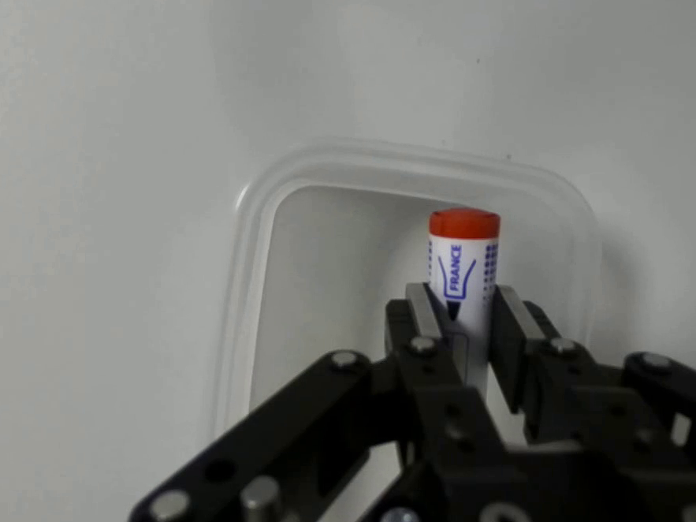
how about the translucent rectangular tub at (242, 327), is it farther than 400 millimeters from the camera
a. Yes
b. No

b. No

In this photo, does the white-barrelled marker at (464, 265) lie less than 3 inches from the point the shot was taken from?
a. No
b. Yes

a. No

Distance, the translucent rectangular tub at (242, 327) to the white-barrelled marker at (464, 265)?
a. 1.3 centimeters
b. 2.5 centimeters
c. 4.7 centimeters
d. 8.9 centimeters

d. 8.9 centimeters

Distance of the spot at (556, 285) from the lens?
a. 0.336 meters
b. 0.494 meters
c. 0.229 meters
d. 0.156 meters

c. 0.229 meters

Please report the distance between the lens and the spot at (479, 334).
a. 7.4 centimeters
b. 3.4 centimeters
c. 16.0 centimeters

c. 16.0 centimeters

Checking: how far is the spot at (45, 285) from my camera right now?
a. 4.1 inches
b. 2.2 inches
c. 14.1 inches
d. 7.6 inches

d. 7.6 inches

